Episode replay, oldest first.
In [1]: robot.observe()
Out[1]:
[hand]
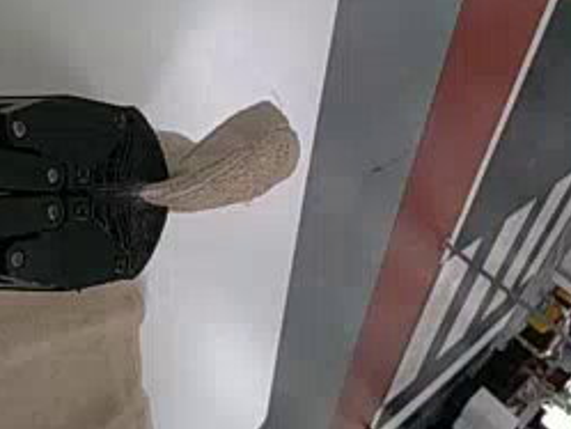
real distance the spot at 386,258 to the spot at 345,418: 2.20 metres.
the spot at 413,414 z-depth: 6.71 metres.
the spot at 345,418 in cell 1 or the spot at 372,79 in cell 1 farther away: The spot at 345,418 in cell 1.
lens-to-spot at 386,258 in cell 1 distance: 3.03 metres.
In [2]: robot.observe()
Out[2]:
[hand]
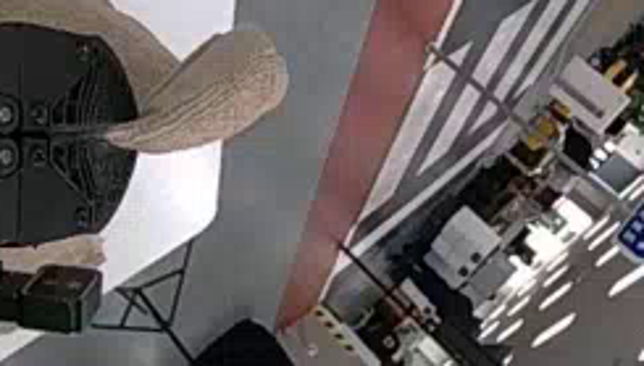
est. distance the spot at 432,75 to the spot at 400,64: 0.69 metres.
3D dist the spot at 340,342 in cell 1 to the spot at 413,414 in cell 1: 4.08 metres.
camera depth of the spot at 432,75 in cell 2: 4.12 metres.
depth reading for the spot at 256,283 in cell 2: 4.68 metres.
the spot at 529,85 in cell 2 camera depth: 6.99 metres.
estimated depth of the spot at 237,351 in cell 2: 4.81 metres.
